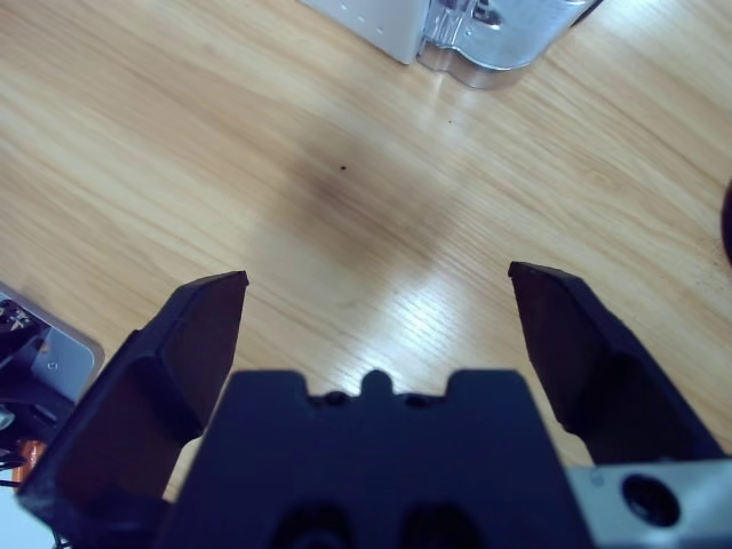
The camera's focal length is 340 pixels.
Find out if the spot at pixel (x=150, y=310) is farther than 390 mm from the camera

No

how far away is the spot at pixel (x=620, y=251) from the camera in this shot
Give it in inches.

9.1 in

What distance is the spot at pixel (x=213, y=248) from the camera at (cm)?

23.1 cm

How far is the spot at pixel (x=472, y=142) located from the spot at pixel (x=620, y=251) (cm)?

12.5 cm

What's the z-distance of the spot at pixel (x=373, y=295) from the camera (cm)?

23.4 cm

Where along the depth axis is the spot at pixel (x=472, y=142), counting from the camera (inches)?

8.8 in

